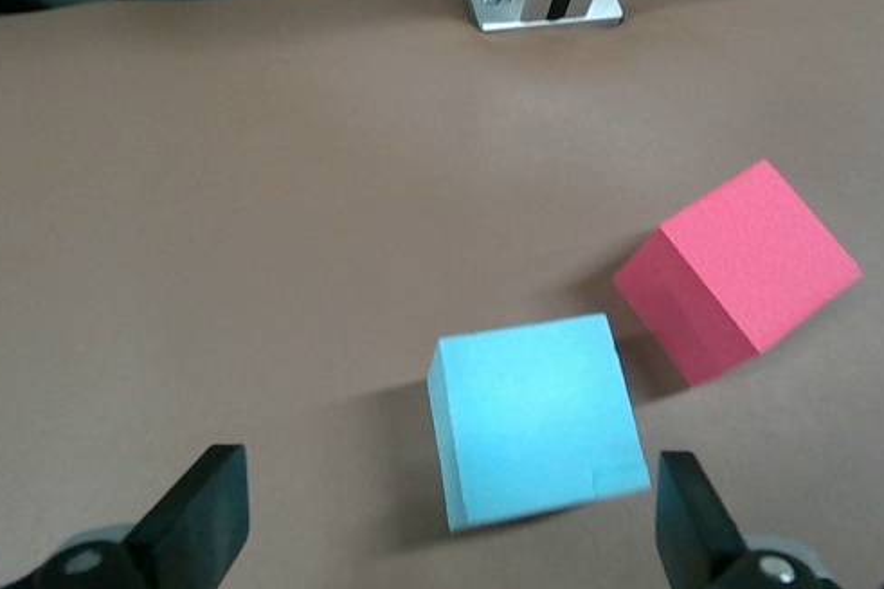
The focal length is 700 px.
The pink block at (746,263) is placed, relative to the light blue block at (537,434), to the right in this shot.
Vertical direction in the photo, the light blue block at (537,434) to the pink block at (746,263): up.
